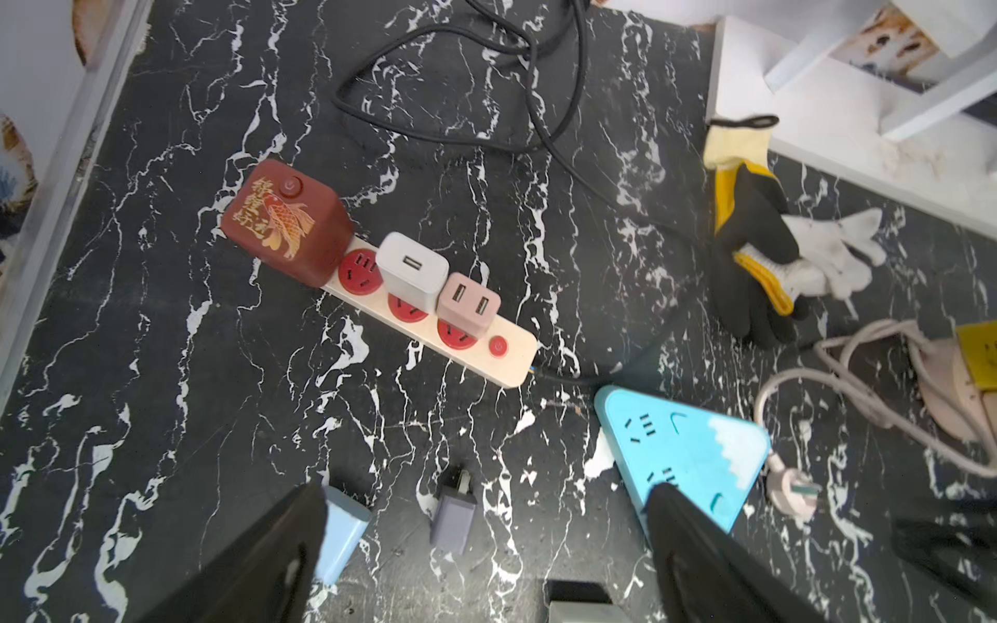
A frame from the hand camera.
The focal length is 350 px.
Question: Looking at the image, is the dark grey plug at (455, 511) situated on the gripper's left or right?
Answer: Left.

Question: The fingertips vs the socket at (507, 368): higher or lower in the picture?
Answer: Lower.

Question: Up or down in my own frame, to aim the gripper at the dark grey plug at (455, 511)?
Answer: Down.

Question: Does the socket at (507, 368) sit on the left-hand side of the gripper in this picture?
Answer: No.

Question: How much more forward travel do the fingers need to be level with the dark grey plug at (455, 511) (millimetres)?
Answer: About 102 millimetres.

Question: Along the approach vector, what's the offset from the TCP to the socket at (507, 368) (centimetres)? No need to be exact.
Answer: About 17 centimetres.

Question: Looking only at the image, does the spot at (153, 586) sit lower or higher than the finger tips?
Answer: Lower.

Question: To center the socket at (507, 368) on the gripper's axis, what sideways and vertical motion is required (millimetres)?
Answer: 16 millimetres to the right and 82 millimetres down.

